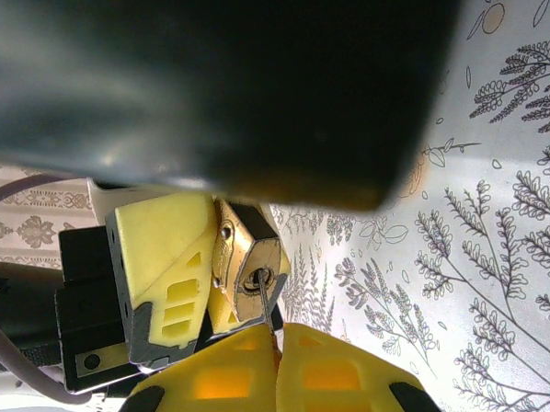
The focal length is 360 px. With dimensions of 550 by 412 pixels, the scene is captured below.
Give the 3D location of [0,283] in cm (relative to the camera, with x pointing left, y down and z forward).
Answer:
(15.5, 4.4, 19.9)

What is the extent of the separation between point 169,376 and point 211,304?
0.248 ft

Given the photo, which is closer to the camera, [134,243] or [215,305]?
[134,243]

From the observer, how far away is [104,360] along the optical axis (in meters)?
0.151

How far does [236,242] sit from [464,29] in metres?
0.114

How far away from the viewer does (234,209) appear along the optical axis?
10.2 centimetres

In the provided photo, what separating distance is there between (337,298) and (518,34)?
172 mm

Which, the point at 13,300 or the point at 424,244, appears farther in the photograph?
the point at 13,300

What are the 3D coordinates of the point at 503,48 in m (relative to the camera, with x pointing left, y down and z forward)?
(-0.072, -0.050, 0.112)

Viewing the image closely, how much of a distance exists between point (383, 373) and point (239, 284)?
0.049 metres

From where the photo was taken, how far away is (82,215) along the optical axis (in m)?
0.736

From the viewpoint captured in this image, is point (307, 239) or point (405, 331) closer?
point (405, 331)

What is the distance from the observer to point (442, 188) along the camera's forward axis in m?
0.137

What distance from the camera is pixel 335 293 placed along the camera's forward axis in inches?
9.38

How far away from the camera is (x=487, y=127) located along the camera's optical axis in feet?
0.384

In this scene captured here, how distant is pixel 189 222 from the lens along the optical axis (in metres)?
0.108

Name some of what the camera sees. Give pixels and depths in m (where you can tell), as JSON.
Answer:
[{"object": "padlock", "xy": [251, 266], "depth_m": 0.101}, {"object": "key", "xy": [266, 307]}]

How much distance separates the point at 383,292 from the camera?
17.6 cm
